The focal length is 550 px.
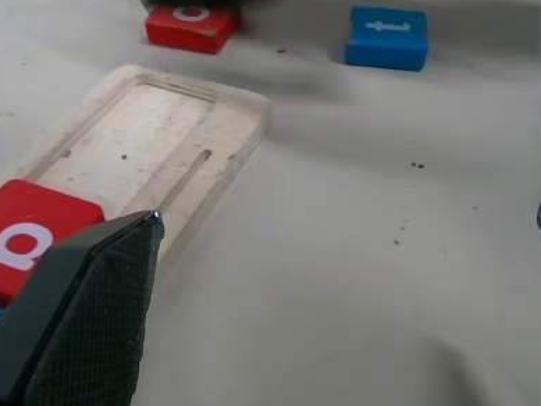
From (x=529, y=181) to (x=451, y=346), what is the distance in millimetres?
67

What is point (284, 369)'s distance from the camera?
0.410 ft

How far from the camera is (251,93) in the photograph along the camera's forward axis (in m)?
0.190

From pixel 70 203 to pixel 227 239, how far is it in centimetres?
4.3

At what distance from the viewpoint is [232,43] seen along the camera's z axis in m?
0.220

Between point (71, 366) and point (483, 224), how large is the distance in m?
0.120

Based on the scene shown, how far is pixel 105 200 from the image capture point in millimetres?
160

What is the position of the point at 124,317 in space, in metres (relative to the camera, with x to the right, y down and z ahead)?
(-0.022, 0.018, 0.086)

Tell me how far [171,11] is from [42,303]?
0.173 meters

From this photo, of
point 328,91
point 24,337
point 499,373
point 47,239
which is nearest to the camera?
point 24,337

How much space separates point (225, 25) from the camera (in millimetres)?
216

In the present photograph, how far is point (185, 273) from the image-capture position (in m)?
0.145

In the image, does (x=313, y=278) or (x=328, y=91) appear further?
(x=328, y=91)

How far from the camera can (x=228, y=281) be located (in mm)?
142

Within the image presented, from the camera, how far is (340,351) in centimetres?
12.8

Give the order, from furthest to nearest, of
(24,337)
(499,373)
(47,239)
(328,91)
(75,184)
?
(328,91), (75,184), (47,239), (499,373), (24,337)

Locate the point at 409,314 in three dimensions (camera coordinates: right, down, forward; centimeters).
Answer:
(3.4, 2.7, 13.3)

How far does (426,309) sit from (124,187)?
0.092 meters

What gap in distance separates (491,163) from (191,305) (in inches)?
4.05

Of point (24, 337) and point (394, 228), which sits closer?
point (24, 337)

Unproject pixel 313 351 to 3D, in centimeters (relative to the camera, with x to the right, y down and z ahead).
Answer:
(1.0, 3.4, 12.8)

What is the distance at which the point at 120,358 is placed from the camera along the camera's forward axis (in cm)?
8.3

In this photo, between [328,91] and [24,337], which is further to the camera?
[328,91]
